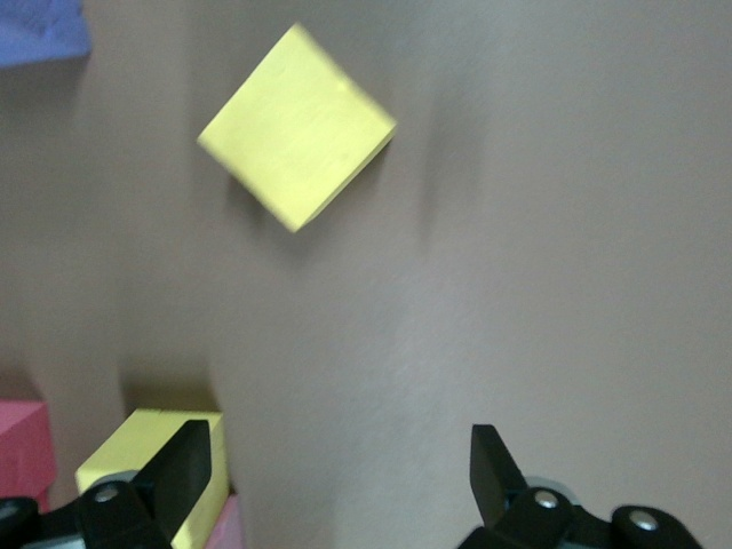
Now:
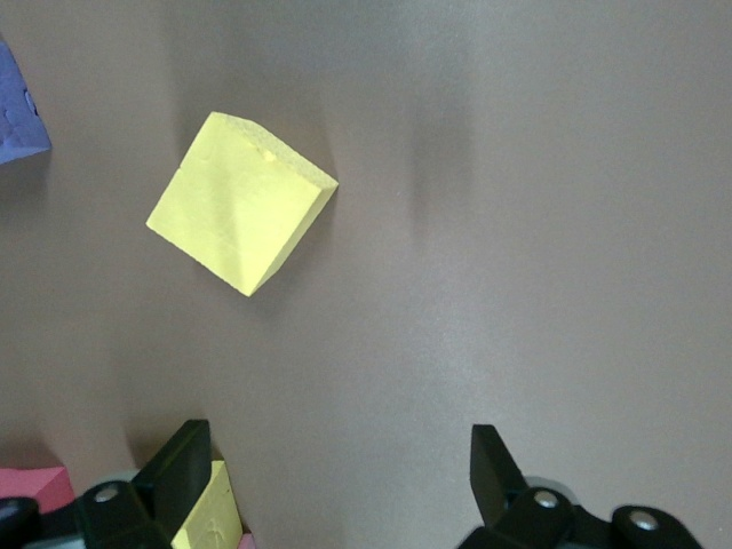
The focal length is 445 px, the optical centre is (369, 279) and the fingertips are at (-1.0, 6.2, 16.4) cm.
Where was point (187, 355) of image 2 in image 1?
[201, 295]
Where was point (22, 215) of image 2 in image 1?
[44, 121]
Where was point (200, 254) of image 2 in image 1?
[252, 179]
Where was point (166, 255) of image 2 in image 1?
[196, 187]
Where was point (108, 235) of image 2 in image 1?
[137, 155]
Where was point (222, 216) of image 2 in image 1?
[282, 140]
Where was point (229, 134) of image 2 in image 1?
[306, 54]
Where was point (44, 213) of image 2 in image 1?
[69, 121]
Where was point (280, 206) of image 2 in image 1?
[345, 139]
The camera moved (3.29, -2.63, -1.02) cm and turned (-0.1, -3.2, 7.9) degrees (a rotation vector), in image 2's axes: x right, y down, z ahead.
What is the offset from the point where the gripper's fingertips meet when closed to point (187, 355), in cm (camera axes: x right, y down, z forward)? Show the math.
Same point in image 1: (201, 295)
Lens distortion: small
Corrected for the turn = (201, 295) rotated by (0.1, 3.2, -7.9) degrees = (232, 315)
Shift in x = 232 - 187 = 45 px
Pixels from centre = 232 - 369 = -137 px
Depth = (focal length * move right - pixels from centre * move ahead) / shift = (445 * 3.29 - (-137) * (-1.02)) / 45 = (1464.05 - 139.74) / 45 = 1324.31 / 45 = 29.4 cm
Right of the camera = (x - centre x) * depth / focal length = (187 - 369) * 29.4 / 445 = -12.0 cm
Down from the camera = (y - centre y) * depth / focal length = (355 - 279) * 29.4 / 445 = 5.0 cm
From the fingertips = (right, down, depth) - fingertips = (-12.0, 5.0, 29.4) - (-1.0, 6.2, 16.4) = (-11.0, -1.2, 13.0) cm
If I closed now, would that point be between the fingertips? no
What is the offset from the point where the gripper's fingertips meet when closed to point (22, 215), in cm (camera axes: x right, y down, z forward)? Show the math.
Same point in image 1: (44, 121)
Lens distortion: small
Corrected for the turn = (44, 121) rotated by (0.1, 3.2, -7.9) degrees = (63, 169)
Shift in y = 169 - 215 = -46 px
Pixels from centre = 169 - 279 = -110 px
Depth = (focal length * move down - pixels from centre * move ahead) / shift = (445 * (-2.63) - (-110) * (-1.02)) / (-46) = (-1170.35 - 112.2) / (-46) = -1282.55 / (-46) = 27.9 cm
Right of the camera ≈ -22.1 cm
Down from the camera ≈ -4.0 cm
From the fingertips = (right, down, depth) - fingertips = (-22.1, -4.0, 27.9) - (-1.0, 6.2, 16.4) = (-21.1, -10.2, 11.5) cm
If I closed now, would that point be between the fingertips? no
